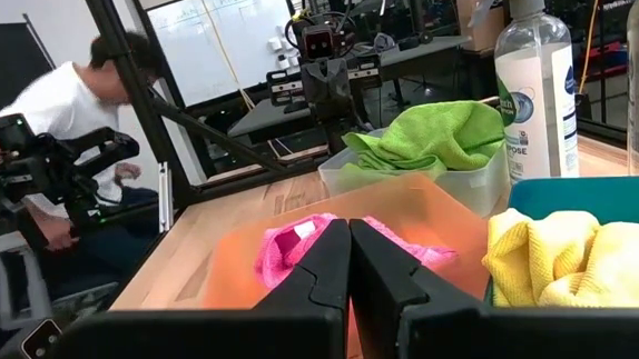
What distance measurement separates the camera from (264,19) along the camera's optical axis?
340.1 cm

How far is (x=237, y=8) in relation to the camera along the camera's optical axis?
133.56 inches

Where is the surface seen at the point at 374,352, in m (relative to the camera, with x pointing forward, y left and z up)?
(0.078, -0.012, -0.037)

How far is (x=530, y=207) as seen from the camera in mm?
353

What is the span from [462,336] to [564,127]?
436 mm

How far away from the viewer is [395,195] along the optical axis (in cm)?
45.7

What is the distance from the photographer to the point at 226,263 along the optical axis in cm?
40.9

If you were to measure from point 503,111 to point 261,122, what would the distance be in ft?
2.928

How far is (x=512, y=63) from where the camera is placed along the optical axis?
0.384m

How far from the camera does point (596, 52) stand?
2.462 meters

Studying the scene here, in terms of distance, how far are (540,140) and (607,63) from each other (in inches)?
112.48

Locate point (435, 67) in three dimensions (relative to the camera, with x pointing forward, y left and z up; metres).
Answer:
(1.108, -0.358, 0.347)

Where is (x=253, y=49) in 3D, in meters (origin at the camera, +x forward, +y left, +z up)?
(3.439, 0.635, 1.252)

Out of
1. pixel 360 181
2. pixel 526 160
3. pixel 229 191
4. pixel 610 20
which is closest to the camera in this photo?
pixel 526 160

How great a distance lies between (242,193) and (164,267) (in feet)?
0.857

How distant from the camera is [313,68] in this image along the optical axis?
21.53 inches

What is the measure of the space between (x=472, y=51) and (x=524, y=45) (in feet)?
8.175

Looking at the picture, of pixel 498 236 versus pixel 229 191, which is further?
pixel 229 191

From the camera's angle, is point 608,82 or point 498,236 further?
point 608,82

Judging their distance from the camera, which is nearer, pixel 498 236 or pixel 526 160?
pixel 498 236

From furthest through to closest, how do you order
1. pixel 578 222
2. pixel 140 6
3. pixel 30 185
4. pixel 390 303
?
pixel 140 6
pixel 30 185
pixel 578 222
pixel 390 303

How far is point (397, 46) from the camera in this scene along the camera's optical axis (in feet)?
4.287

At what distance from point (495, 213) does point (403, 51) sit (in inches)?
35.49
